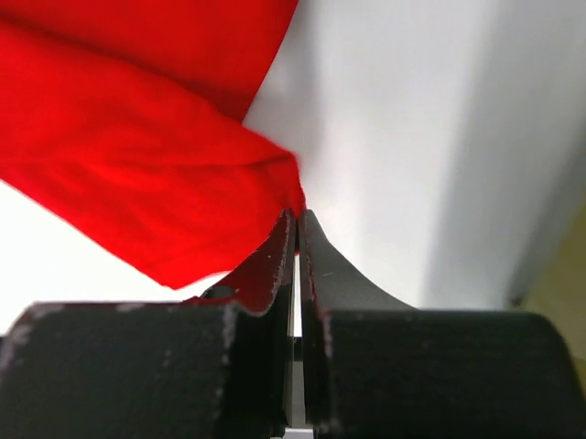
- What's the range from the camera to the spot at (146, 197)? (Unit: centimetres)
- about 18.9 centimetres
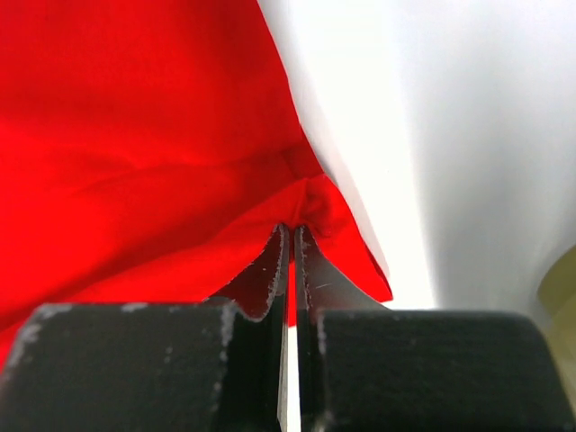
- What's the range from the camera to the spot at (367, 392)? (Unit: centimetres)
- about 2.9 centimetres
